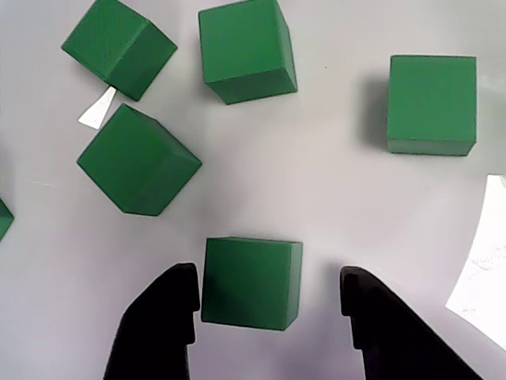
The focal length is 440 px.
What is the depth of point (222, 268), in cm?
10.4
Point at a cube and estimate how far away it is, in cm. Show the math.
Position in the image: (251, 276)
Edges: (248, 326), (255, 240)
Size in pixels = √((255 - 248)² + (326 - 240)²) = 86 px
Real size ≈ 2.1 cm
Distance from the camera = focal length · real size / size in pixels = 440 · 2.1 / 86 = 10.7 cm
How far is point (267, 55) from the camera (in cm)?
10.3
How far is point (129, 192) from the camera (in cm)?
10.6
